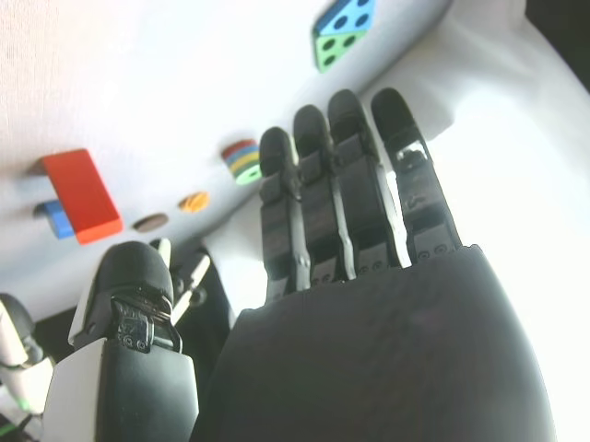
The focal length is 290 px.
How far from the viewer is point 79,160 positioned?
0.706 feet
